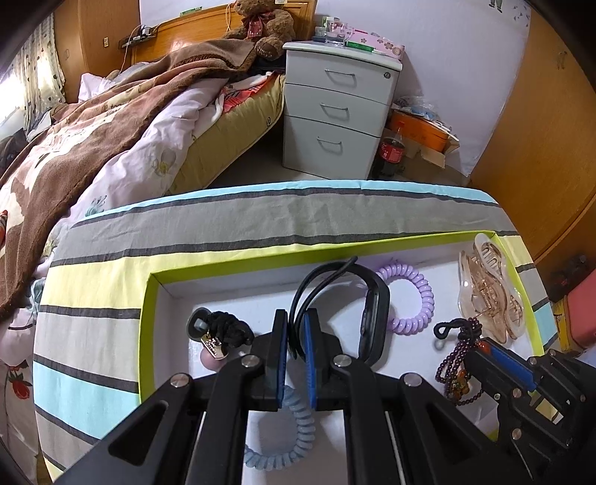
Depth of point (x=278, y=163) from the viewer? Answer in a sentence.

The camera is separated from point (x=278, y=163) by 1002 millimetres.

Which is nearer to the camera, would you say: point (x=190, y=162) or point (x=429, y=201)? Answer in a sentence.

Weighing point (x=190, y=162) against point (x=429, y=201) for camera distance, the nearer is point (x=429, y=201).

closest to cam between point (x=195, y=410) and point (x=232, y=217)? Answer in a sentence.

Of point (x=195, y=410) and point (x=232, y=217), the shallower in depth is point (x=195, y=410).

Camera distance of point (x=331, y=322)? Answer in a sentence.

In camera coordinates, point (x=331, y=322) has a depth of 136 millimetres.

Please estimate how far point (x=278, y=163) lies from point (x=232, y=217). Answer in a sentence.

In the real scene, point (x=278, y=163) and point (x=232, y=217) are separated by 916 millimetres, point to point.

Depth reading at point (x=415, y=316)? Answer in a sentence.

Seen from the camera, point (x=415, y=316) lies at a depth of 138 millimetres.

